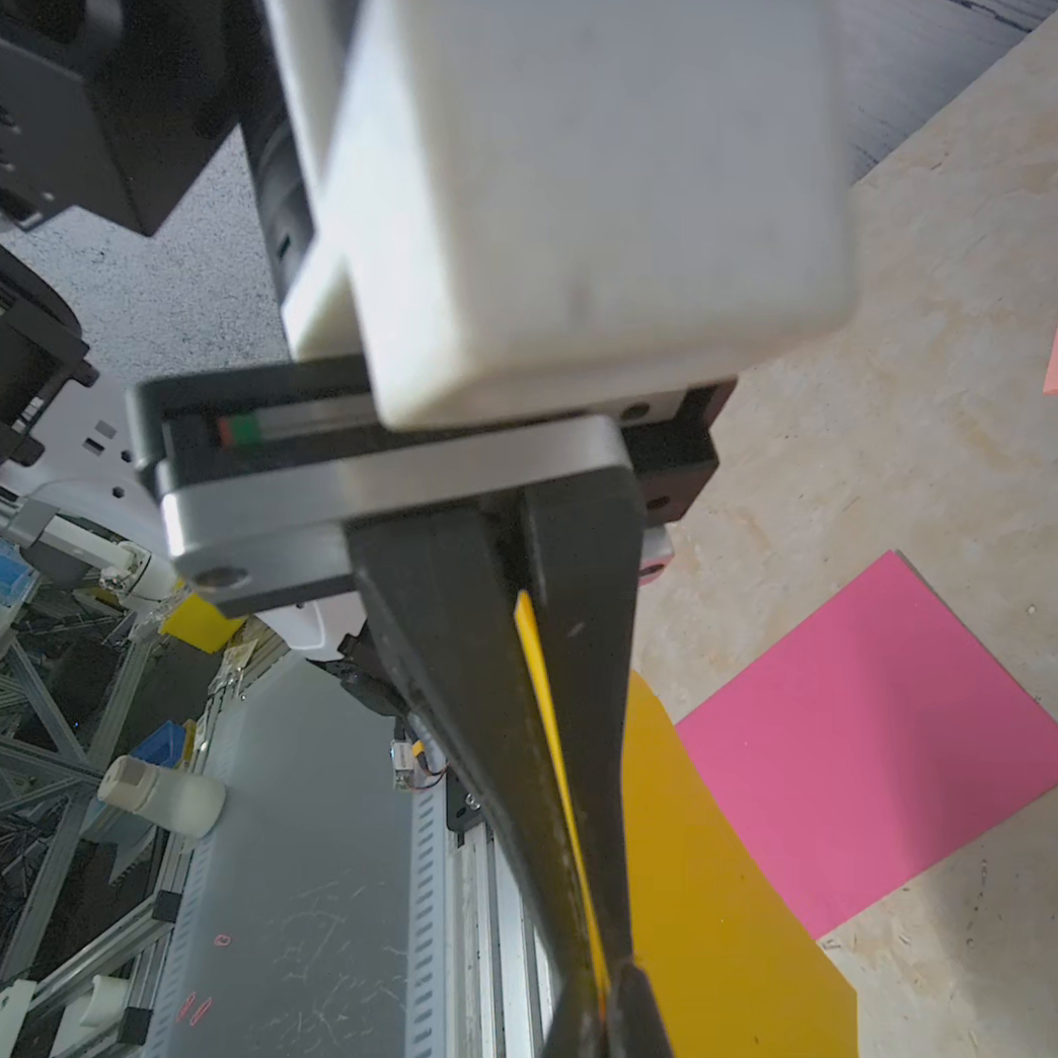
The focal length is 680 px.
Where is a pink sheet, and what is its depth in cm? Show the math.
Pixel: (875, 742)
Edges: (786, 636), (953, 851)
Span in the image = √((953 − 786)² + (851 − 636)²) = 272 px
Real span ≈ 13.9 cm
Depth = focal length × real span ÷ span in the image = 680 × 13.9 ÷ 272 = 34.8 cm
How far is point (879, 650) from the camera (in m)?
0.371
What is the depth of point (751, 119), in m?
0.041
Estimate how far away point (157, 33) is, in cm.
12.9
